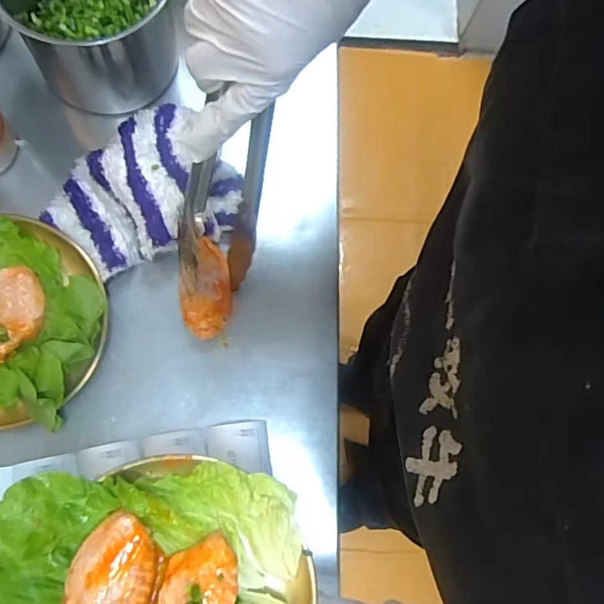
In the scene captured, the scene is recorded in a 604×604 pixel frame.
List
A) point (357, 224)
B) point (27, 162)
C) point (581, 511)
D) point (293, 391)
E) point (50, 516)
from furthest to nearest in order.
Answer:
point (357, 224)
point (27, 162)
point (293, 391)
point (50, 516)
point (581, 511)

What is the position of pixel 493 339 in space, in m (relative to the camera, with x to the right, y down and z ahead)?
(0.065, 0.013, 0.179)

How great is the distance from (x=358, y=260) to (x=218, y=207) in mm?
948

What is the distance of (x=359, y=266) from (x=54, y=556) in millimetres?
1139

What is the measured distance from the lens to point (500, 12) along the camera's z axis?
1.46m

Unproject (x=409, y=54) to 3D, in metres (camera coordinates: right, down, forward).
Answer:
(0.287, -0.654, 1.510)

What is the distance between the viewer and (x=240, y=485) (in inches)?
12.09

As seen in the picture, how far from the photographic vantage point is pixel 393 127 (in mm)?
1514

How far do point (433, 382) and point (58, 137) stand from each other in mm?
436

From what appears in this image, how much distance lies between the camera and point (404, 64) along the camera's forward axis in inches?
59.37

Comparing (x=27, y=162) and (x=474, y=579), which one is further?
(x=27, y=162)

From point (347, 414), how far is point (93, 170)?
2.966 ft

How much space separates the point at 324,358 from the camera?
437mm

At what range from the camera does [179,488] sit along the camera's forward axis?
31.6cm

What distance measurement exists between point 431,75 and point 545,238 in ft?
4.95

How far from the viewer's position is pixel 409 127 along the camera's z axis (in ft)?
4.99

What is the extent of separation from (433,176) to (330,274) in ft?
3.80

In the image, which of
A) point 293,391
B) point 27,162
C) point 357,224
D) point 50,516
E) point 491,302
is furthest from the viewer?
point 357,224

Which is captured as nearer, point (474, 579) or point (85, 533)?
point (474, 579)

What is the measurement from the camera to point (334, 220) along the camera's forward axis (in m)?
0.48

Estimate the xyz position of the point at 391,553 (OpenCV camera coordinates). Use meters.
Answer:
(0.199, 0.562, 1.124)

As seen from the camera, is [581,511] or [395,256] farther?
[395,256]

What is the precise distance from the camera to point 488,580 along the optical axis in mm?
181
